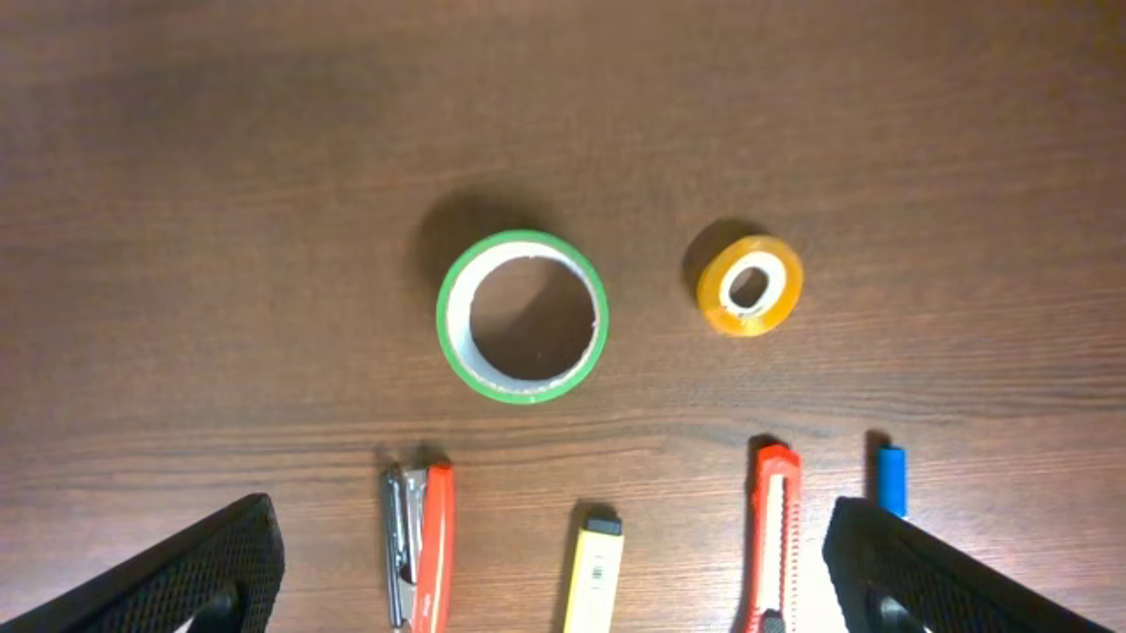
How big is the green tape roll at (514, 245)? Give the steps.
Physical size ≈ 8.9 cm
Opposite edges: (522, 231), (522, 403)
Size in the image = 403 - 231 = 172 px
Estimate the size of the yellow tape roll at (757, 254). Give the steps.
Physical size ≈ 6.0 cm
Opposite edges: (707, 318), (796, 255)
Size in the image = √((796 - 707)² + (318 - 255)²) = 109 px
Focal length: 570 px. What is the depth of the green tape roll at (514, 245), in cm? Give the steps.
Depth = focal length · physical size / size in the image = 570 · 8.9 / 172 = 29.5 cm
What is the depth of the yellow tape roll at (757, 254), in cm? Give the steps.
Depth = focal length · physical size / size in the image = 570 · 6.0 / 109 = 31.4 cm
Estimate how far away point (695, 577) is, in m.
0.338
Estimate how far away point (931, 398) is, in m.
0.331
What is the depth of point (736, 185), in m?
0.339
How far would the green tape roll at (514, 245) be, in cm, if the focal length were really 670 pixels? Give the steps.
Depth = focal length · physical size / size in the image = 670 · 8.9 / 172 = 34.7 cm
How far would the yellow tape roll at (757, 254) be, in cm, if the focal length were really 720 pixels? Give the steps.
Depth = focal length · physical size / size in the image = 720 · 6.0 / 109 = 39.6 cm
